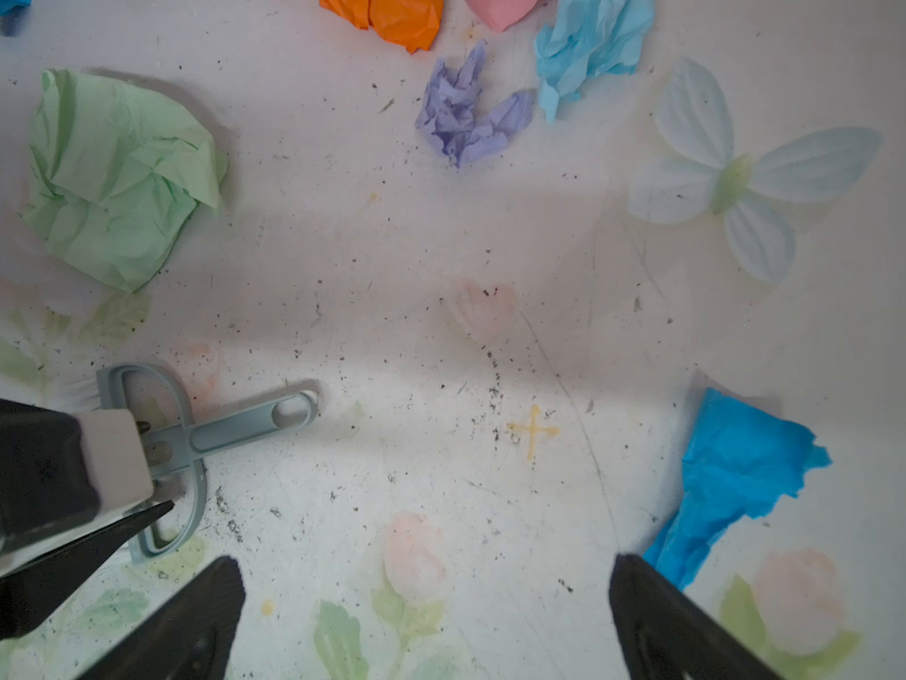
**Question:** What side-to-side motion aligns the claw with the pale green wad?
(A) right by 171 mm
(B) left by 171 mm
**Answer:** B

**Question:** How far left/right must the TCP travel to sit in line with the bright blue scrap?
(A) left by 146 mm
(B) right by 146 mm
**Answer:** B

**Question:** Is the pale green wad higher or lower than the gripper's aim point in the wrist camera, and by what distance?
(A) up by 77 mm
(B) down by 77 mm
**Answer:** A

